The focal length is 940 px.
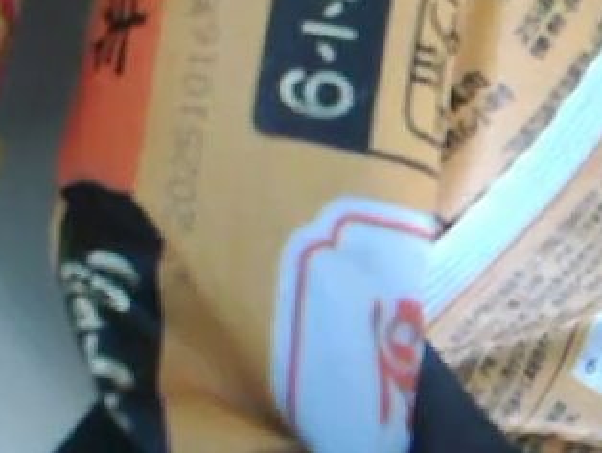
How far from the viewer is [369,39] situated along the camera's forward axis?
0.254 feet

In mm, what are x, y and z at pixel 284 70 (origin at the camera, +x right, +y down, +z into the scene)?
(-1, -13, 76)

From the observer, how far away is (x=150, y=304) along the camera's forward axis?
0.260 ft

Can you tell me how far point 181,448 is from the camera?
7.8 centimetres

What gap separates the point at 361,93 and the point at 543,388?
60 millimetres

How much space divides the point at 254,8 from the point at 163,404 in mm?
33

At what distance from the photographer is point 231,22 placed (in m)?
0.077

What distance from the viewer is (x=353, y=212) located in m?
0.076

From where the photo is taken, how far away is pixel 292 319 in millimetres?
77

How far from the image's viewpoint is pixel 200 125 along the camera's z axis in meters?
0.077

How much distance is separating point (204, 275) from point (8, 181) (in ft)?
0.244

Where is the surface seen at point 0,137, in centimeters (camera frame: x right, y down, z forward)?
(-4.5, -1.3, 14.1)

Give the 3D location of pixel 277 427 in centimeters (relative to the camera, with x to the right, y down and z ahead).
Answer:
(-0.2, 1.6, 8.0)

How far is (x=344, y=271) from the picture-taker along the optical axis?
0.076m

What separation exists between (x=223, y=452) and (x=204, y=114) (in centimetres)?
2.7

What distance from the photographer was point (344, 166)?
0.249 ft
